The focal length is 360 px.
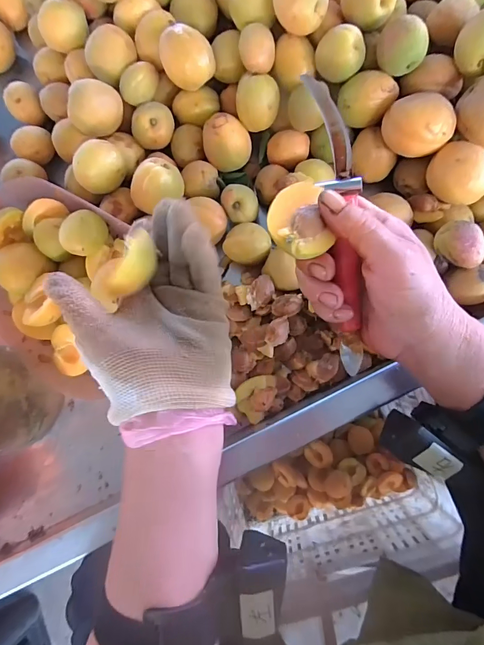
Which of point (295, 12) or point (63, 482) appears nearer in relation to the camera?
point (295, 12)

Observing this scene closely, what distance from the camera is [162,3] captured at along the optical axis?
1.181 feet

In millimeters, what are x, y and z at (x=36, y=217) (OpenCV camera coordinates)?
(-201, -103, 351)

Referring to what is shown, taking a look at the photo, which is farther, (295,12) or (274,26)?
(274,26)

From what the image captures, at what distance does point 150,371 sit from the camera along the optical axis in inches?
8.30

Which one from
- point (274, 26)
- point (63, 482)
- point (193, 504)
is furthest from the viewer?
point (63, 482)

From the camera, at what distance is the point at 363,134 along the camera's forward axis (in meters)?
0.339

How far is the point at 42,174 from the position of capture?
1.263 feet

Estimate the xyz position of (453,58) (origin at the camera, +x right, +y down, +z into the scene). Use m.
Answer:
(0.174, -0.218, 0.296)

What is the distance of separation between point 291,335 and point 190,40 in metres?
0.277

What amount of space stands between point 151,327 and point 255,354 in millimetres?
132

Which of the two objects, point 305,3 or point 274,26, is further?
point 274,26

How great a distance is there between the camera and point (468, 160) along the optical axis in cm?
29.3

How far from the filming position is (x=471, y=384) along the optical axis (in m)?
0.220

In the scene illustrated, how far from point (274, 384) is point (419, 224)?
0.662 ft

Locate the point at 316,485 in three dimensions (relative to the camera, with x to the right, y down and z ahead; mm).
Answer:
(134, 294, 646)

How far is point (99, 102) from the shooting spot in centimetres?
33.9

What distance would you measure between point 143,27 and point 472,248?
0.366m

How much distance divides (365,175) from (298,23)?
5.47 inches

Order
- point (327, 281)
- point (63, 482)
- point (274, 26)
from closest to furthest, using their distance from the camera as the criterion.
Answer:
1. point (327, 281)
2. point (274, 26)
3. point (63, 482)

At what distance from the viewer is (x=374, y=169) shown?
1.124 ft

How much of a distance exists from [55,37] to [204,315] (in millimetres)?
351

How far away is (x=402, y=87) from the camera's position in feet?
1.051
